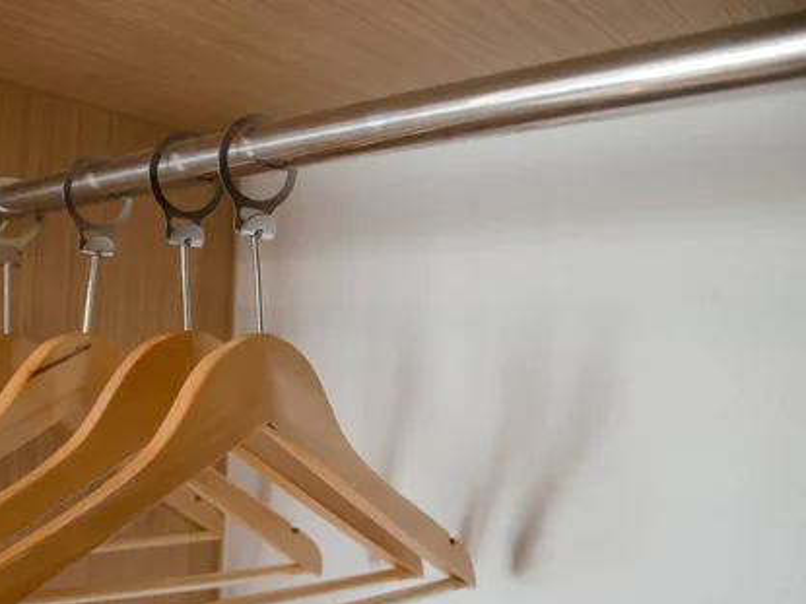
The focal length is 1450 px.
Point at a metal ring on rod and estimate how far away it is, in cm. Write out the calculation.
Location: (261, 206)
Endpoints: (241, 119), (263, 333)
Size in the image = √((263 - 241)² + (333 - 119)²) = 215 px
Actual size ≈ 5.8 cm
Depth = focal length · actual size / size in the image = 1450 · 5.8 / 215 = 39.1 cm
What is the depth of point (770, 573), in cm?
40.5
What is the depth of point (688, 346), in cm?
42.2
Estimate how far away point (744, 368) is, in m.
0.410
